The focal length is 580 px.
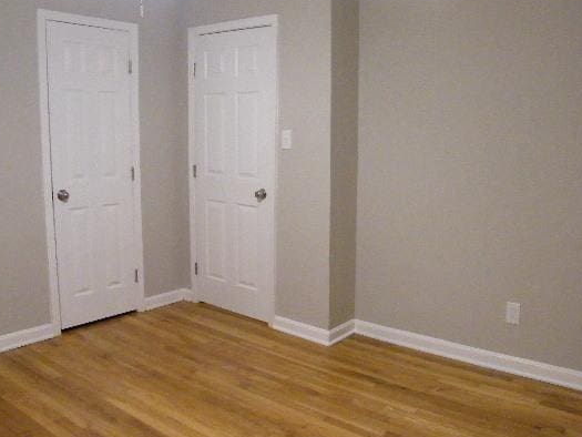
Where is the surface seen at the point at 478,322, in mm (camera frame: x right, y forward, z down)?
(1115, 3478, 617)

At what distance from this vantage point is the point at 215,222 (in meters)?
4.40

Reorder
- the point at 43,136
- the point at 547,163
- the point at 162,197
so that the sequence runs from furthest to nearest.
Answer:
the point at 162,197 > the point at 43,136 > the point at 547,163

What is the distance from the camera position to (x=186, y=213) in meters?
4.59

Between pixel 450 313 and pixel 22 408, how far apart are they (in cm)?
245

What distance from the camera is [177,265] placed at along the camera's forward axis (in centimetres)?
464

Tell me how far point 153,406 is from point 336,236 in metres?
1.53

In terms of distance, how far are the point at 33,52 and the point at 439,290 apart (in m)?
2.94

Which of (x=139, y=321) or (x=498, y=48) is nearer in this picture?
(x=498, y=48)

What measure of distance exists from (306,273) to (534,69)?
6.02 feet

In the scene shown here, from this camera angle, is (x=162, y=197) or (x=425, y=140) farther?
(x=162, y=197)

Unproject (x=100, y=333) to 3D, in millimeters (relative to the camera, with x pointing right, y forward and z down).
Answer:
(-1305, 3965, 785)

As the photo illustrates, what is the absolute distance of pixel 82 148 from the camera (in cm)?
393

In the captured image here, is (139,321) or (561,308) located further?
(139,321)

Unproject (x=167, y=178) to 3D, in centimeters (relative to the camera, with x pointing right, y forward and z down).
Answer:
(-96, 451, -32)

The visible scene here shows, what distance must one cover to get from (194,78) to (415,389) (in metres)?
2.71

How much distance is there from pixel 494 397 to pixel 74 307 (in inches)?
108

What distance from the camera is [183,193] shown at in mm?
4574

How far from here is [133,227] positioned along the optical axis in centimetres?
430

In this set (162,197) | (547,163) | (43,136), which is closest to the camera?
(547,163)

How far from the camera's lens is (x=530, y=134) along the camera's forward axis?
316cm

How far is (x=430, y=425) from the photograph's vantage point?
2.78 m

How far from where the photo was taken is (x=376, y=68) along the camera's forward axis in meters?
3.73
